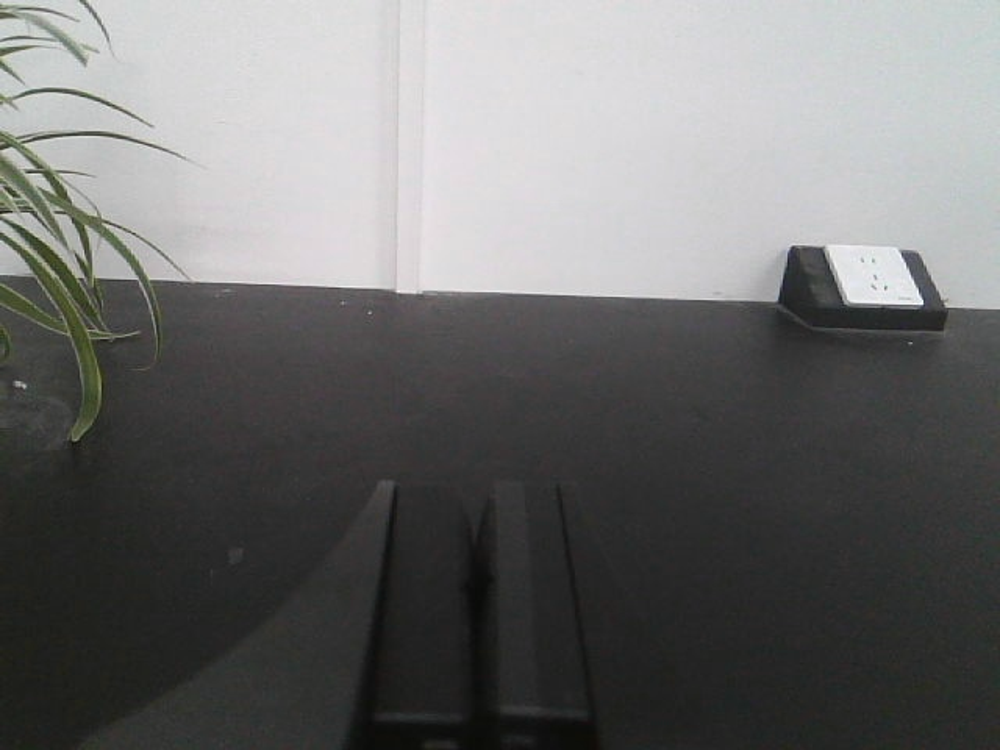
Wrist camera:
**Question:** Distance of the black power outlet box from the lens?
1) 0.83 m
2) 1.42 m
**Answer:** 1

